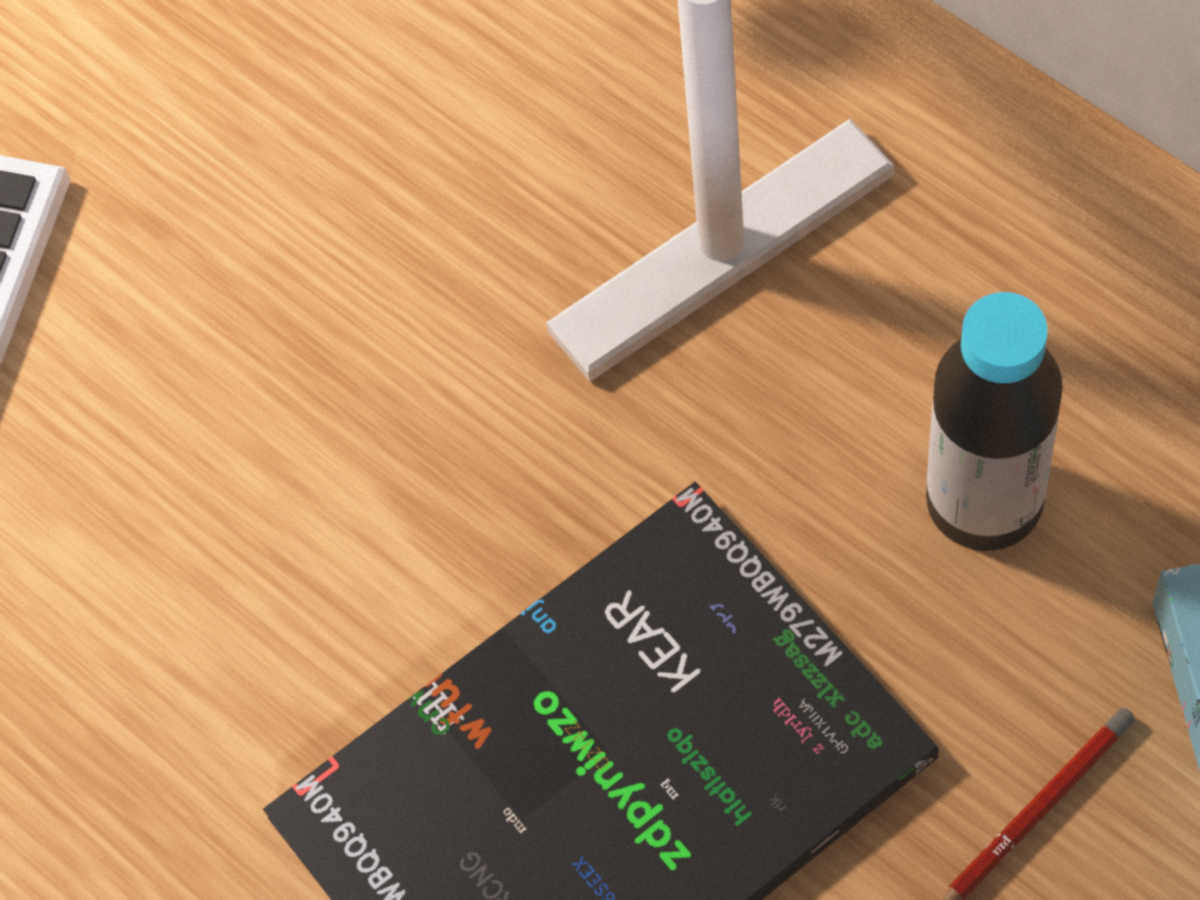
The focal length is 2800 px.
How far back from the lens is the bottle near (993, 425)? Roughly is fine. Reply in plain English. The distance from the camera to the bottle near (993, 425) is 1020 millimetres.
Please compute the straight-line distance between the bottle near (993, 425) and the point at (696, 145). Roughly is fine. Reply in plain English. The point at (696, 145) lies at a distance from the bottle near (993, 425) of about 168 millimetres.
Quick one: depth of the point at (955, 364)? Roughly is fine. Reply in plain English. The estimated depth of the point at (955, 364) from the camera is 1019 millimetres.
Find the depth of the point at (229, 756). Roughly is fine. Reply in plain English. Measured from the camera, the point at (229, 756) is 1101 millimetres away.
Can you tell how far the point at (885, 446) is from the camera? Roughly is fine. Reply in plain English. The camera is separated from the point at (885, 446) by 1138 millimetres.
